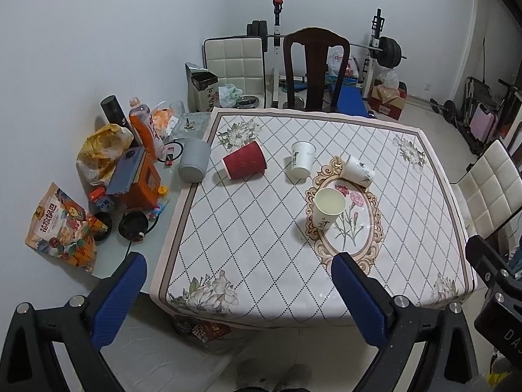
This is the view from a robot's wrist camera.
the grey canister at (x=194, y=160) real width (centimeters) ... 8
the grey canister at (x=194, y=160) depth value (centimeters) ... 61
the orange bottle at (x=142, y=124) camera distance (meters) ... 0.61
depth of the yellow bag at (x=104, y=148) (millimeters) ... 549
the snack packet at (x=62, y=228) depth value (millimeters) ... 419
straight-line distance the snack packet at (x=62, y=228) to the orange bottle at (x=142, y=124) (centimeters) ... 38
